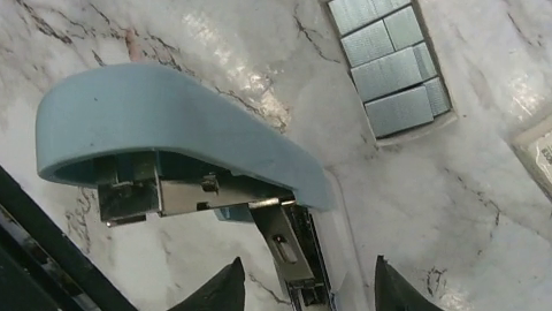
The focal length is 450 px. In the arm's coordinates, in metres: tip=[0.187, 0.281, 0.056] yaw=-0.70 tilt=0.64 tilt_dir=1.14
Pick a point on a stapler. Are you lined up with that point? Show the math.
Stapler: pixel (133, 131)
Where the gripper would land if it went straight down: (313, 266)
Error right in the image ≈ -0.009 m
Error up in the image ≈ 0.051 m
Image right, in the arm's axes = (cos(yaw), sin(yaw)) = (cos(-0.70), sin(-0.70)) = (0.765, -0.644)
Image up, in the arm's axes = (-sin(yaw), cos(yaw)) = (0.644, 0.765)
Move = error right × image right + error up × image up = -0.009 × (0.765, -0.644) + 0.051 × (0.644, 0.765) = (0.026, 0.045) m
Goal = tip + move = (0.187, 0.281) + (0.026, 0.045) = (0.213, 0.326) m
Distance to move = √(0.026² + 0.045²) = 0.052 m
Lined up (within 0.02 m)? 0.052 ≥ 0.02, so no
